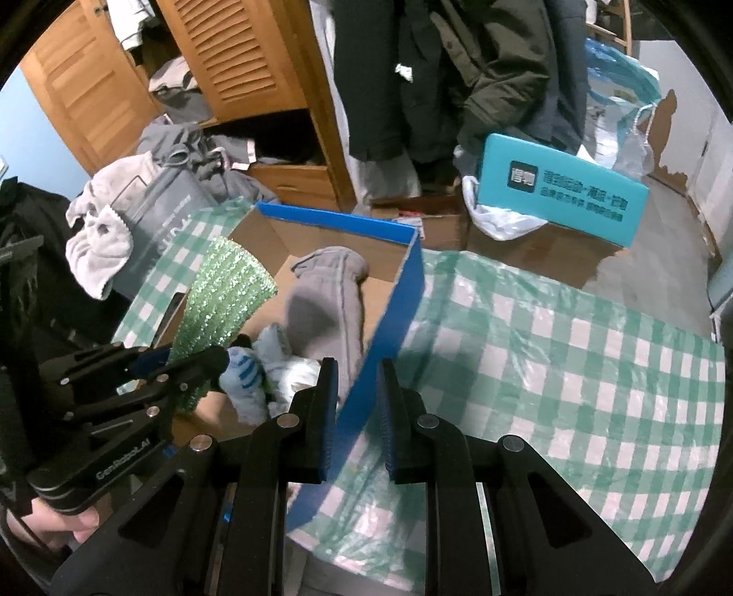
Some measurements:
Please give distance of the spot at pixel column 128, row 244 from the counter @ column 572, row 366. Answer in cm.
~76.1 centimeters
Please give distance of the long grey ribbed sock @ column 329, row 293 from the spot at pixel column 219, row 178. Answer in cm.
~81.9 centimeters
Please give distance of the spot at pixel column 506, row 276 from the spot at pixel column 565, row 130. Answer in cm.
~31.7 centimeters
